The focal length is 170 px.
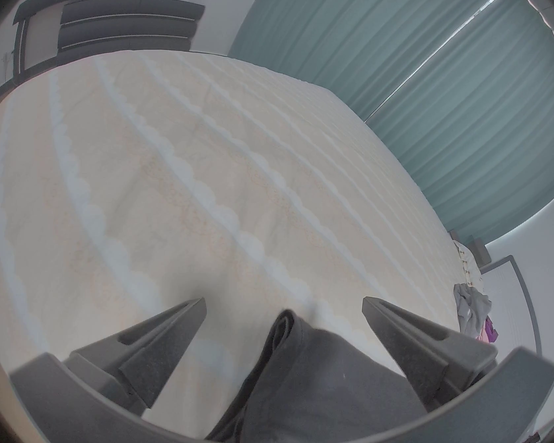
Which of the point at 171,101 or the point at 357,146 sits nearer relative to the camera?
the point at 171,101

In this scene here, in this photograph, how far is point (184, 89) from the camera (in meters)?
0.190

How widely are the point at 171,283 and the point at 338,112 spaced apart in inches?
29.95

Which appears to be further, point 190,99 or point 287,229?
point 190,99

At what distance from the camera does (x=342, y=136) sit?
414mm

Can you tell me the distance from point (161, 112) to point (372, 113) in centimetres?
143.9

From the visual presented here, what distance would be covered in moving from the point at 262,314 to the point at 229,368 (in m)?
0.043

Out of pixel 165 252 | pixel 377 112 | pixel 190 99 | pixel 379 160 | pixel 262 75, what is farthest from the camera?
pixel 377 112

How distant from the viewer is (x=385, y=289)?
198mm

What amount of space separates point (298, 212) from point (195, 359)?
15.5 centimetres

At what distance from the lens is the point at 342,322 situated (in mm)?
143

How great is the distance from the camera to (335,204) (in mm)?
226

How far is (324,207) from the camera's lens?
20.9cm

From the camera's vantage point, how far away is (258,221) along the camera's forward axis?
15.0 cm

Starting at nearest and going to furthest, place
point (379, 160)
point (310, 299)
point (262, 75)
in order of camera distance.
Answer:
point (310, 299), point (262, 75), point (379, 160)

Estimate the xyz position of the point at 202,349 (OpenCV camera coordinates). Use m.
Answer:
(-0.046, 0.077, 0.084)

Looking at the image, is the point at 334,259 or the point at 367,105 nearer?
the point at 334,259

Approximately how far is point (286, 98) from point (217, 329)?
453mm

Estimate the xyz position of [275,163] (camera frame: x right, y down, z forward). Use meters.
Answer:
(-0.002, -0.071, 0.201)

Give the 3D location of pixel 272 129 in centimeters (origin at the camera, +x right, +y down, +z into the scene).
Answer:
(-0.8, -14.1, 24.2)

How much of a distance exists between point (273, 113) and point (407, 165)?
4.582 feet

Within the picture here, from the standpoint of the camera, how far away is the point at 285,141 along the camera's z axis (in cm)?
24.1

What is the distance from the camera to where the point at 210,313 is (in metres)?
0.097
